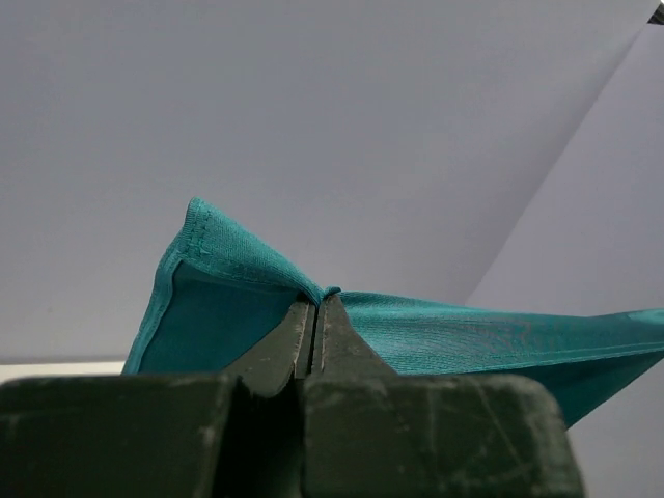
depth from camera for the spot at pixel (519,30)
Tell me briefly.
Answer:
In this image, the depth of the spot at pixel (519,30) is roughly 702 millimetres.
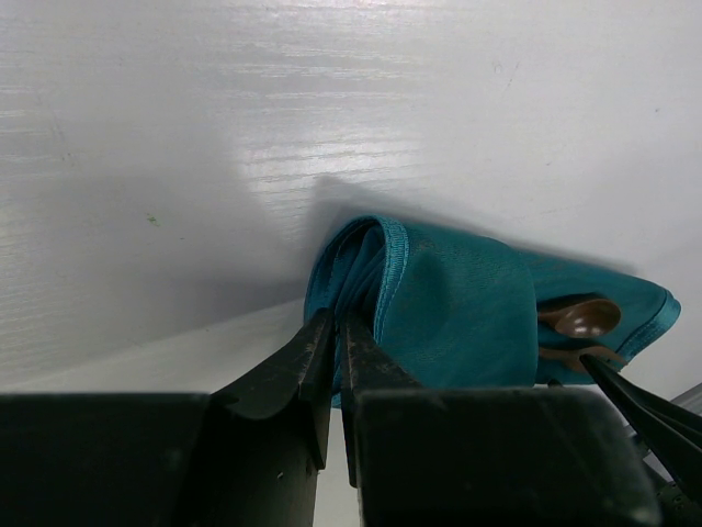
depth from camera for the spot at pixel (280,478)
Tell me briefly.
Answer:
In this image, the depth of the spot at pixel (280,478) is roughly 59 millimetres.
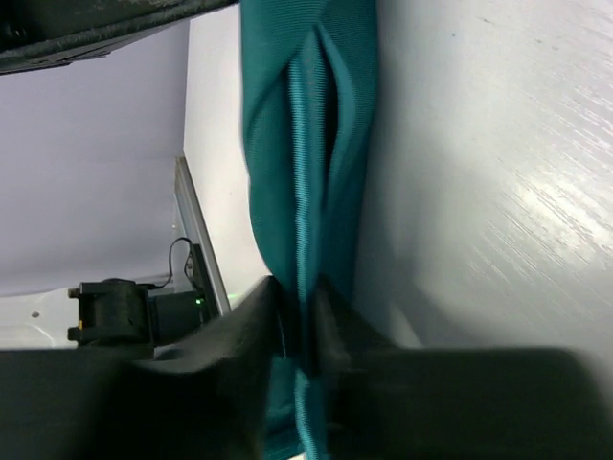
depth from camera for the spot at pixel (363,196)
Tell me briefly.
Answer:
In this image, the depth of the spot at pixel (363,196) is roughly 162 millimetres.
